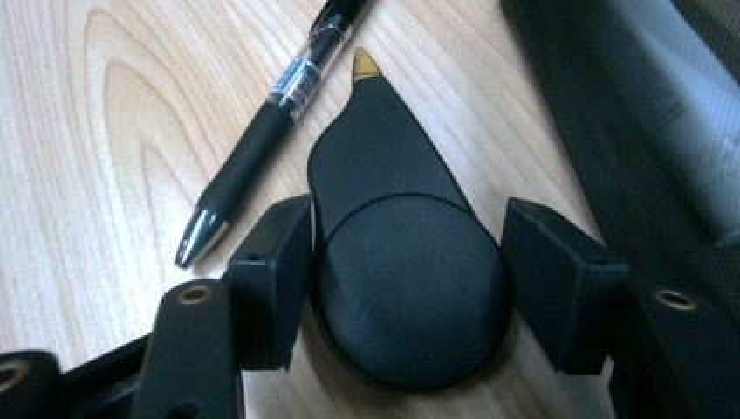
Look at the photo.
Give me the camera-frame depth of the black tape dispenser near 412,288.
The black tape dispenser near 412,288 sits about 8.4 centimetres away.

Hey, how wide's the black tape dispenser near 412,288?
I'd estimate 4.1 centimetres.

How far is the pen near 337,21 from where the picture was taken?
13.4 centimetres from the camera.

